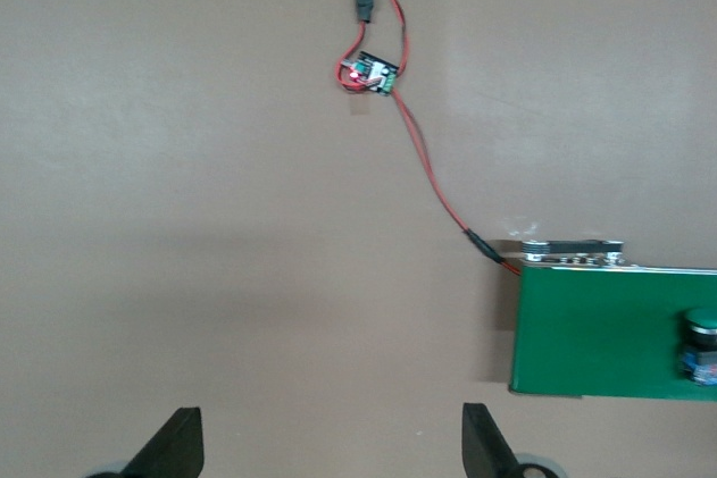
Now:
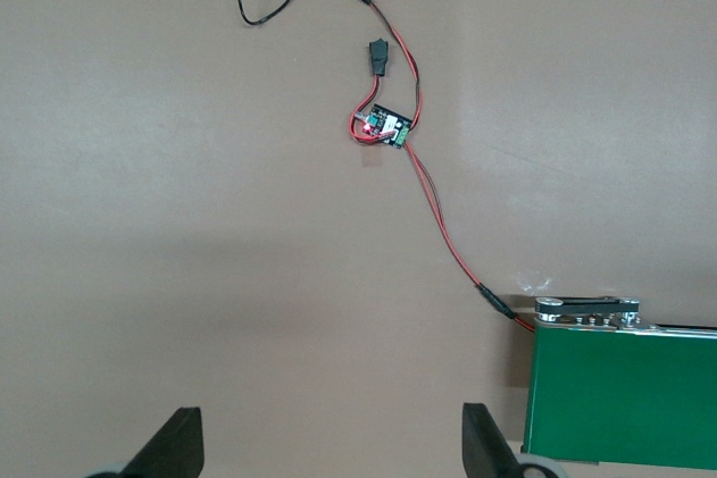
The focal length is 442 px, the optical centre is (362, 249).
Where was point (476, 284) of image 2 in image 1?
[464, 230]
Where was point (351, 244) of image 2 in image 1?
[341, 193]
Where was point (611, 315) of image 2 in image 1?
[595, 255]
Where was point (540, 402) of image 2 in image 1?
[526, 340]
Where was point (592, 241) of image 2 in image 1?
[577, 185]
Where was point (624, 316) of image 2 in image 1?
[607, 256]
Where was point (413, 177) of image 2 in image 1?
[400, 125]
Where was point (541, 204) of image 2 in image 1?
[527, 149]
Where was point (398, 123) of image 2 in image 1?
[384, 69]
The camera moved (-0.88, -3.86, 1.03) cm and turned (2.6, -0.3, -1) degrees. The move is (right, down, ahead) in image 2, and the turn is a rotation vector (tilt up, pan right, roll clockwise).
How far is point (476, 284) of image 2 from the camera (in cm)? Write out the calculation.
Same point in image 1: (464, 230)
Lens distortion: small
Without the rotation = (464, 230) rotated by (-2.6, 0.3, 1) degrees = (466, 252)
Parallax in y = 252 - 284 = -32 px
Pixels from centre = 252 - 249 = 3 px
Depth = (focal length · move down - pixels from centre · move ahead) / parallax = (442 · (-3.86) - 3 · 1.03) / (-32) = (-1706.12 - 3.09) / (-32) = -1709.21 / (-32) = 53.4 cm
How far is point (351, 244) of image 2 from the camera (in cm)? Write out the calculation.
Same point in image 1: (341, 193)
Lens distortion: small
Without the rotation = (341, 193) rotated by (-2.6, 0.3, 1) degrees = (344, 213)
Parallax in y = 213 - 244 = -31 px
Pixels from centre = 213 - 249 = -36 px
Depth = (focal length · move down - pixels from centre · move ahead) / parallax = (442 · (-3.86) - (-36) · 1.03) / (-31) = (-1706.12 - (-37.08)) / (-31) = -1669.04 / (-31) = 53.8 cm
